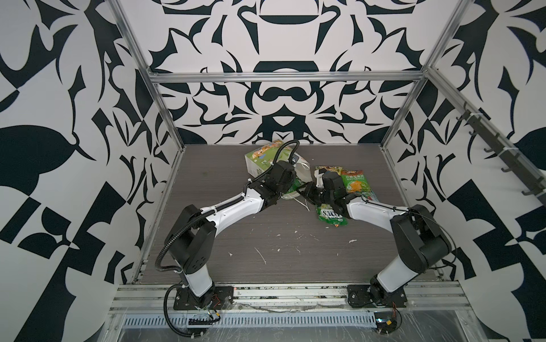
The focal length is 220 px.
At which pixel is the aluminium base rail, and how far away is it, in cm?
(440, 296), 76.9 cm
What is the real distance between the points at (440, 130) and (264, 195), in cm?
77.7
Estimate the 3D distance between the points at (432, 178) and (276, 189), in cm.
70.7
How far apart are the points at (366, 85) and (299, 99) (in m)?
0.316
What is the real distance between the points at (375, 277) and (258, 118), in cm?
86.7
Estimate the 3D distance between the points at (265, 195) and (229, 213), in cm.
12.7
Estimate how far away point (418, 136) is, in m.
1.006
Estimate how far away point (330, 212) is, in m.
0.934
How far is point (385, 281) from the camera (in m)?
0.632
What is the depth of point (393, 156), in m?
1.223
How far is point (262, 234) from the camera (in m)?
0.910
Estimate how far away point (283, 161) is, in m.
0.701
